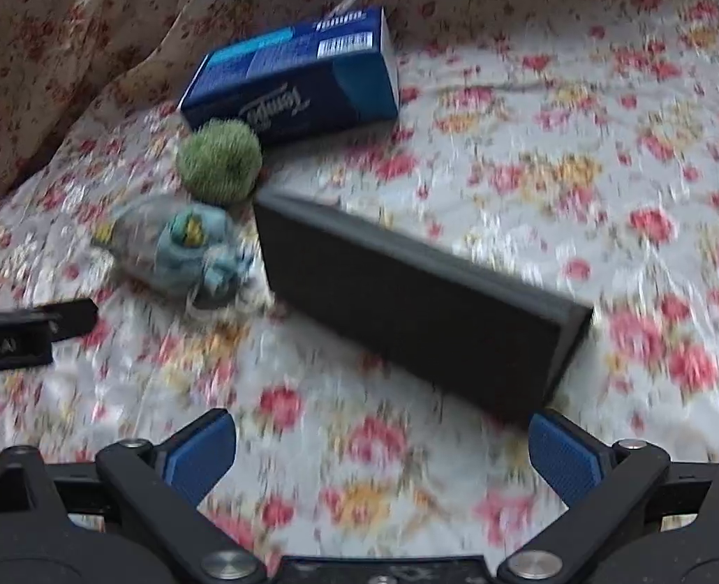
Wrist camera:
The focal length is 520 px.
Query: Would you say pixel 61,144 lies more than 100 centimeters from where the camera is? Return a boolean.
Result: false
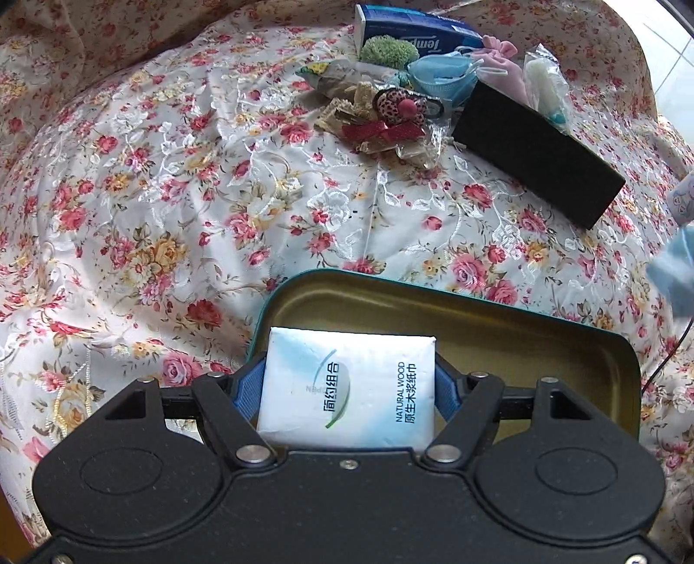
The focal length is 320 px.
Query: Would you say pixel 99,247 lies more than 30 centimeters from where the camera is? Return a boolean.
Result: false
